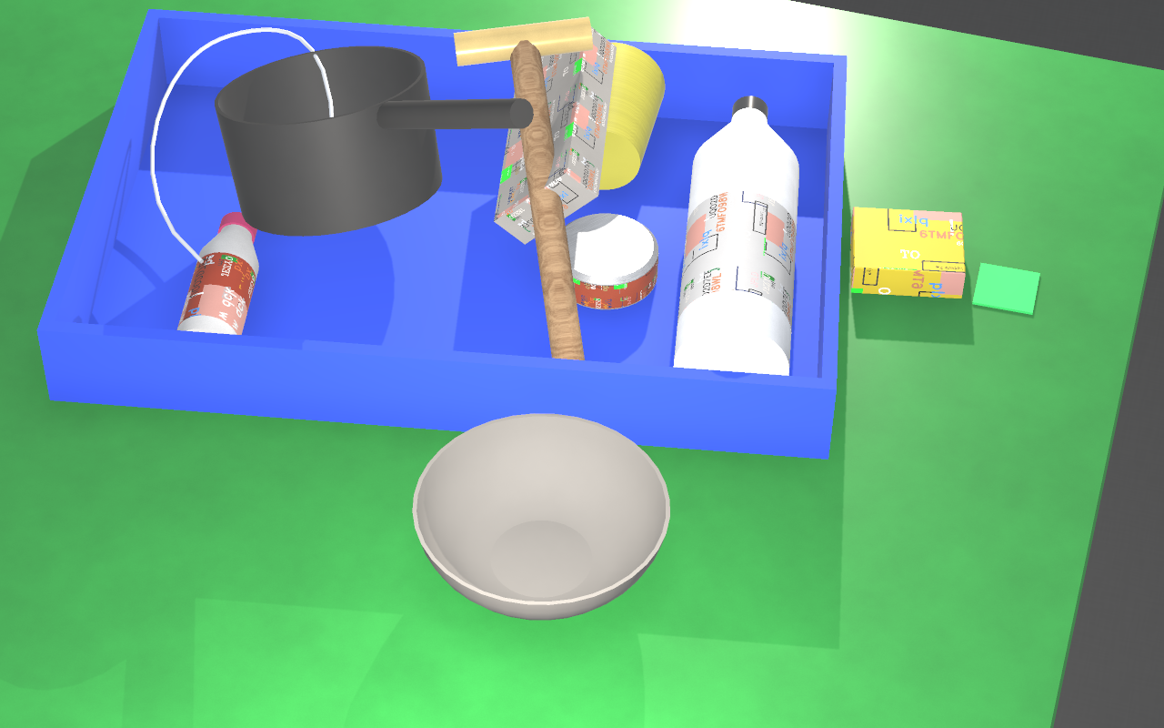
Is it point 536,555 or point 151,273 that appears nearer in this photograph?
point 536,555

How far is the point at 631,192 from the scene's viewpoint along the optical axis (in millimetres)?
2187

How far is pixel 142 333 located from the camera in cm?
195.6

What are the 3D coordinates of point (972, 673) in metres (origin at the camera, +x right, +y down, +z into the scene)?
(0.275, 0.218, 1.831)

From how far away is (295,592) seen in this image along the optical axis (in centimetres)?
187.5

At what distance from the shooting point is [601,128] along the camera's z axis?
82.43 inches

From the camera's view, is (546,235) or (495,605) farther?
(546,235)

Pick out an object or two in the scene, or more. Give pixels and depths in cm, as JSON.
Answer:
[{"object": "box", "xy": [907, 252], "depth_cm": 210.1}, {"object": "bottle", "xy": [223, 280], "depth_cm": 203.3}]

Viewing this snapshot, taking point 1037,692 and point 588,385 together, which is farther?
point 588,385

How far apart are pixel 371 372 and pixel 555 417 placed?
0.147m

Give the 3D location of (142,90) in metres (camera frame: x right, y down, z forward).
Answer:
(-0.370, -0.230, 2.191)

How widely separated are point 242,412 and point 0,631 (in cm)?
26.3

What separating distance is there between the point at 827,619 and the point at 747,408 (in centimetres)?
17.8

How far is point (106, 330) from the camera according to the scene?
6.422ft

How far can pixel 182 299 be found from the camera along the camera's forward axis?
6.848 ft

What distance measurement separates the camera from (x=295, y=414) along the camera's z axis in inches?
78.56

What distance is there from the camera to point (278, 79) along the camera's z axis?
2.141 meters

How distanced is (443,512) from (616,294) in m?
0.271
